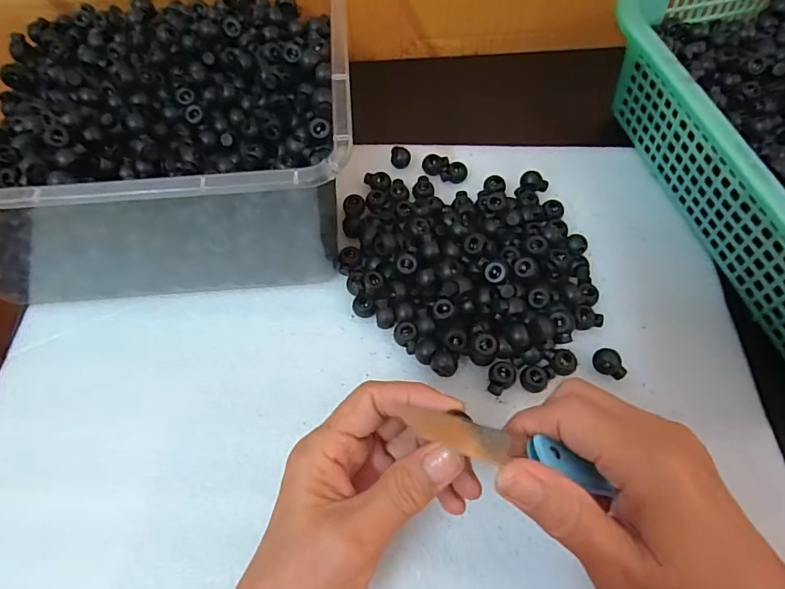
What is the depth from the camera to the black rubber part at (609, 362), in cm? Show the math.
Opposite edges: (593, 366), (624, 367)
Physical size parallel to the image plane ≈ 2.1 cm
Size in the image = √((624 - 593)² + (367 - 366)²) = 31 px
Focal length ≈ 480 px
Depth = focal length · physical size / size in the image = 480 · 2.1 / 31 = 32.5 cm
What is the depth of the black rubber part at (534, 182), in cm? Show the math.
Opposite edges: (519, 182), (548, 182)
Physical size parallel to the image plane ≈ 2.3 cm
Size in the image = 548 - 519 = 29 px
Depth = focal length · physical size / size in the image = 480 · 2.3 / 29 = 38.1 cm
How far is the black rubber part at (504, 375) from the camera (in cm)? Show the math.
Opposite edges: (498, 360), (498, 395)
Physical size parallel to the image plane ≈ 2.4 cm
Size in the image = 395 - 360 = 35 px
Depth = focal length · physical size / size in the image = 480 · 2.4 / 35 = 32.9 cm
